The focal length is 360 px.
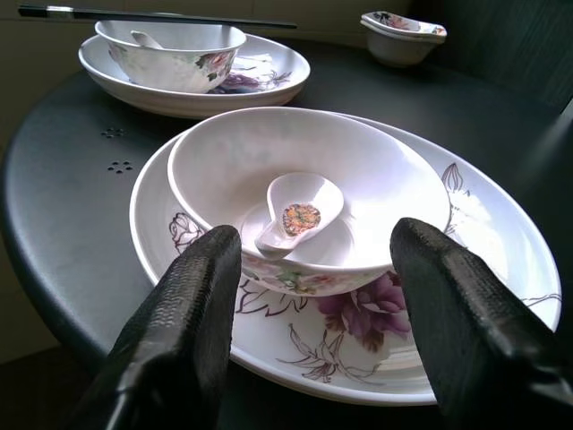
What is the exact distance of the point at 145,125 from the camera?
29.7cm

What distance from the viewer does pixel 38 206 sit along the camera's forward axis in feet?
0.676

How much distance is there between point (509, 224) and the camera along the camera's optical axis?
8.14 inches

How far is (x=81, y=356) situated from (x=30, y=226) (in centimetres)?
8.9

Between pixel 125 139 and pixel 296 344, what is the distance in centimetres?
21.0

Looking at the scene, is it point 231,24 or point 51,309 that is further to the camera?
point 231,24

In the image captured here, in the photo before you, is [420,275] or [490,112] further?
[490,112]

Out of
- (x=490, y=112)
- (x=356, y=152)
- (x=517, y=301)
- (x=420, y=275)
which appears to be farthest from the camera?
(x=490, y=112)

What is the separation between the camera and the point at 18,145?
0.252m

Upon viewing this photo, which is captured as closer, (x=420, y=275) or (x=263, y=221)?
(x=420, y=275)

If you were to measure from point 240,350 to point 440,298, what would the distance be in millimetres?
76

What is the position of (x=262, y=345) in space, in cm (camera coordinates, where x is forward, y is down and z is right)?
(14.7, 5.5, -1.0)

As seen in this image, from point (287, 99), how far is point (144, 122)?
0.126m

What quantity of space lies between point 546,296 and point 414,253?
117mm

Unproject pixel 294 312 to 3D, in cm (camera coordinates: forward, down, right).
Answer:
(16.5, 4.6, 0.3)

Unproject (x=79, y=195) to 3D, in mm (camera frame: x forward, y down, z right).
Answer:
(218, -9, -126)

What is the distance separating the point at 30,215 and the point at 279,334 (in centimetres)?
15.5

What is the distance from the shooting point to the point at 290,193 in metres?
0.216

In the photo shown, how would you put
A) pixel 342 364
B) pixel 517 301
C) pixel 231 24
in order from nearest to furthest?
pixel 517 301
pixel 342 364
pixel 231 24

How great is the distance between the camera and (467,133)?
0.385 m

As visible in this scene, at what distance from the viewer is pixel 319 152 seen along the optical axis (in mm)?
229

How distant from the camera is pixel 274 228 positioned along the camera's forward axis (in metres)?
0.190

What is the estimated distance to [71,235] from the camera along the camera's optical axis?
191 mm
